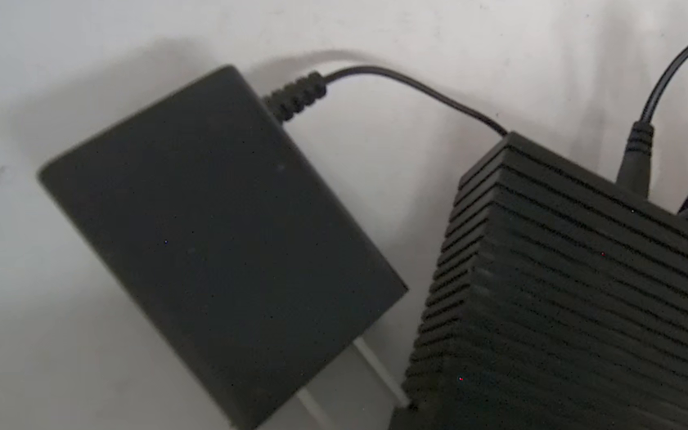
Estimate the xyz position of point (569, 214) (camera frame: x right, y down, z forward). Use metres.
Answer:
(0.041, 0.000, 0.095)

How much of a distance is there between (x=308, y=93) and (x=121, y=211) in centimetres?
4.6

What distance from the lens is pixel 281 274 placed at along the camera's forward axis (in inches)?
3.58

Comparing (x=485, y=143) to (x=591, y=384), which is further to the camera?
(x=485, y=143)

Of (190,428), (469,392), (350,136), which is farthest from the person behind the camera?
(350,136)

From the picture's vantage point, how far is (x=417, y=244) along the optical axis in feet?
0.397

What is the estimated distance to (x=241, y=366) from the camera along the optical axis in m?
0.086

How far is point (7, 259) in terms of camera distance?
108mm

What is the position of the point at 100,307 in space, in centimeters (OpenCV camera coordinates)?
(-4.1, 1.6, 10.8)

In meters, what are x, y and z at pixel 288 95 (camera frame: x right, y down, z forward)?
(-0.010, -0.022, 0.119)

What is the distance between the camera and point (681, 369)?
9.0 cm

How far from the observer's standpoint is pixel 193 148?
94mm

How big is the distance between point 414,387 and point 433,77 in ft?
0.231

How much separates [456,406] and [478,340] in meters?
0.011

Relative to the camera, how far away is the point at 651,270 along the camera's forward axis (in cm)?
9.4

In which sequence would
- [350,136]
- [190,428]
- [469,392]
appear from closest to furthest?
[469,392], [190,428], [350,136]

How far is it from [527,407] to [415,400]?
2.0 cm

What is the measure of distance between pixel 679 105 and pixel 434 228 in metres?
0.086

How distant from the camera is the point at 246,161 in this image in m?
0.095

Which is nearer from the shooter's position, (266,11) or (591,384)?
(591,384)

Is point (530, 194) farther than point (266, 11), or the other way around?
point (266, 11)

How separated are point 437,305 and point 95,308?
0.060 metres

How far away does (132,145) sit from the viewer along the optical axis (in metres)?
0.093
